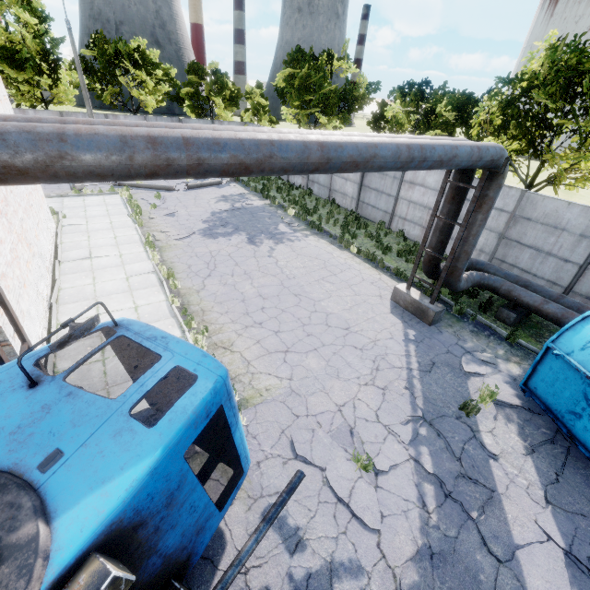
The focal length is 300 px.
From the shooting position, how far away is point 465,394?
24.3 feet

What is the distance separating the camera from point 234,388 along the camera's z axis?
675cm

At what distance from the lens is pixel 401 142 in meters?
5.48

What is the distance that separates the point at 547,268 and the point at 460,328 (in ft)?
16.1

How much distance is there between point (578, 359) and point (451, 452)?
121 inches

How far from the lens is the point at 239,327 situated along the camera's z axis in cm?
886

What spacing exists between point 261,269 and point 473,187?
7609mm

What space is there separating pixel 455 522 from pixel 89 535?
5613 millimetres

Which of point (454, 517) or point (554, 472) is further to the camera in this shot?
point (554, 472)

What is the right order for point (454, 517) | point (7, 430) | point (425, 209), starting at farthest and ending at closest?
point (425, 209) → point (454, 517) → point (7, 430)

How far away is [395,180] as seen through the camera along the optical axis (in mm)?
16172

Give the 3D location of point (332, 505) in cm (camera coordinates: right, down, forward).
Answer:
(65, 366, 513)

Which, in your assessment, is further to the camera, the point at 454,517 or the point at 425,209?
the point at 425,209

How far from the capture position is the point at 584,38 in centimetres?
5128

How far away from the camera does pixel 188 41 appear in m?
78.6

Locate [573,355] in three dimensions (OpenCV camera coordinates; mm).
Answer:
(5543, 1200, 5863)

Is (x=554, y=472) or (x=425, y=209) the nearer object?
(x=554, y=472)

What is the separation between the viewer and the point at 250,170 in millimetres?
4141

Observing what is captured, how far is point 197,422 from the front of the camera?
2.89 metres

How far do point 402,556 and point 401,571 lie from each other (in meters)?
0.23

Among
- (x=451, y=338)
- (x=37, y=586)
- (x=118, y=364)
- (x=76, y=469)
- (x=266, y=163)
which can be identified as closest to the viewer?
(x=37, y=586)

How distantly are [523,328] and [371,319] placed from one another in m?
5.28

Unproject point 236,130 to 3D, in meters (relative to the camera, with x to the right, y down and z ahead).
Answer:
(-0.93, -2.60, 4.67)
